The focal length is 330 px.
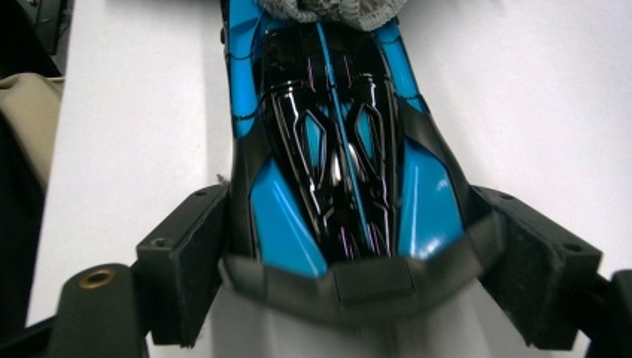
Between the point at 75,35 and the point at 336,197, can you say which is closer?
the point at 336,197

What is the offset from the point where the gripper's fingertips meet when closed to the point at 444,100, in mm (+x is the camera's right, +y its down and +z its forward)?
(46, -40, 24)

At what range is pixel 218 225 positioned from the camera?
0.258ft

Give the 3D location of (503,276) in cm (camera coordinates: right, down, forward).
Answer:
(4.4, 2.3, 7.6)

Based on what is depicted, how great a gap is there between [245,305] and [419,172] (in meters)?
0.07

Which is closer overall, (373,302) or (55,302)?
(373,302)

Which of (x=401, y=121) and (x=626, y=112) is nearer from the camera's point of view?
(x=401, y=121)

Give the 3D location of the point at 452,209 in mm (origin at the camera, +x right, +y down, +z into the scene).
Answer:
(32, 7, 77)

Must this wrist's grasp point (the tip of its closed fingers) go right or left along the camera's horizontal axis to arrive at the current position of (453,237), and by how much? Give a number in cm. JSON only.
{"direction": "right", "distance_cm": 2.3}

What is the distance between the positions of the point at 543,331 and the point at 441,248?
0.97 inches

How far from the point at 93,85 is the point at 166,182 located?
0.06m

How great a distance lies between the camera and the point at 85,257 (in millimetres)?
105

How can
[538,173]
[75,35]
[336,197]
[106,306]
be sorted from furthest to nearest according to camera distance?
1. [75,35]
2. [538,173]
3. [336,197]
4. [106,306]

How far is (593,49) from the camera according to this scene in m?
0.15

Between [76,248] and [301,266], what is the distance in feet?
0.27

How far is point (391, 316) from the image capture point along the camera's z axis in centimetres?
6.2

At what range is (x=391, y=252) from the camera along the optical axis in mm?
72

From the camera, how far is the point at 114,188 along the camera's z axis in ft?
0.38

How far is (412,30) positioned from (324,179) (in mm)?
113

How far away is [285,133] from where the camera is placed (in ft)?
0.26

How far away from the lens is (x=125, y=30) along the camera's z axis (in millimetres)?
146

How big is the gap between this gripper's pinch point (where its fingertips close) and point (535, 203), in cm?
7.2

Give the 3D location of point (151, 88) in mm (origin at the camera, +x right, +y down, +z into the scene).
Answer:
(-68, -37, 134)

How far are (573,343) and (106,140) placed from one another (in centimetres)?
15.2

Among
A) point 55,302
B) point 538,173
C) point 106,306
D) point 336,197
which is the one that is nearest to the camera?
point 106,306

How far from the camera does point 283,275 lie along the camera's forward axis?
0.218 feet

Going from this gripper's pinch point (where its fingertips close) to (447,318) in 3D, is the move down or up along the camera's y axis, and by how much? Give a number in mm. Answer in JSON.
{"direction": "down", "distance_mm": 37}
